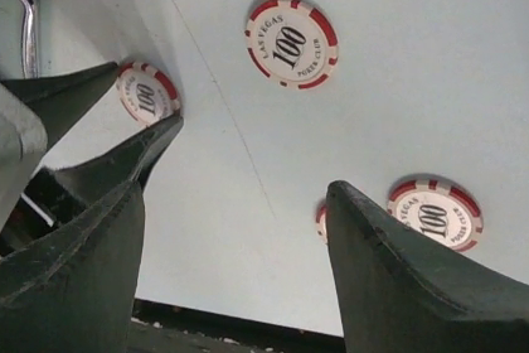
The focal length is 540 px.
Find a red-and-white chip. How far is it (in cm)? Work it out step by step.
Pixel: (432, 206)
Edges: (395, 188), (481, 230)
Size in pixels = √((481 − 395)² + (230 − 188)²) = 96 px
Real size ≈ 3.8 cm
Distance from the camera = focal length × real size ÷ size in pixels = 540 × 3.8 ÷ 96 = 21.4 cm
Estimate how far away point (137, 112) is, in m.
0.30
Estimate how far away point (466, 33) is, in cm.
18.3
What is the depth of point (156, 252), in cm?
37.7
